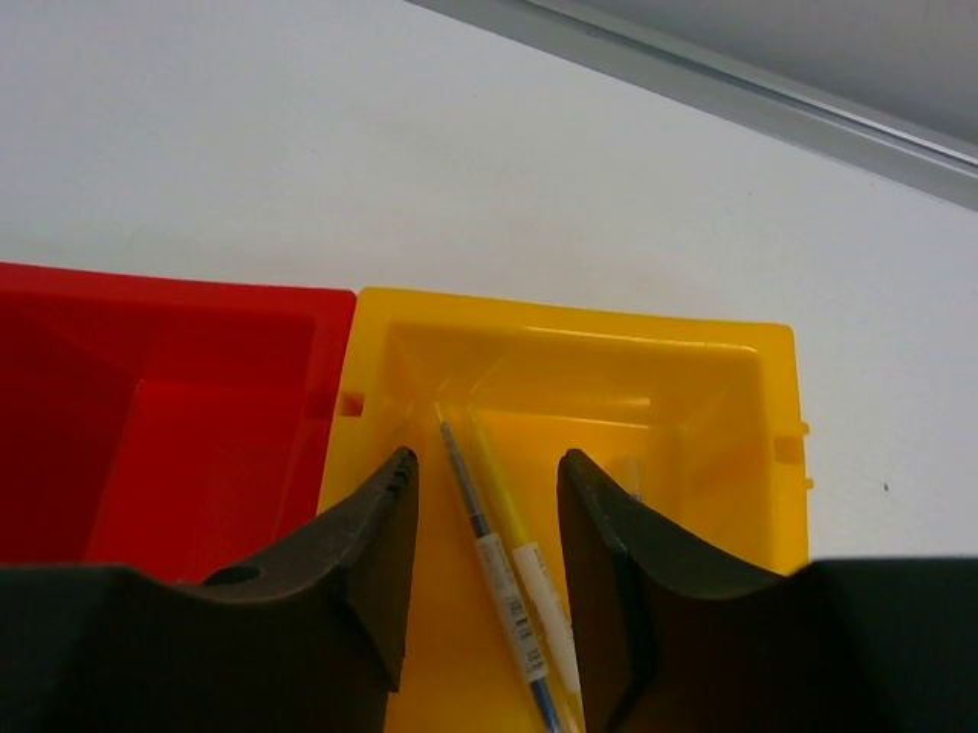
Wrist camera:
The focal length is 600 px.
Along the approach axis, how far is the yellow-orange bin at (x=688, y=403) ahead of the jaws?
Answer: ~4.1 cm
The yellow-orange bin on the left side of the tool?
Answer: no
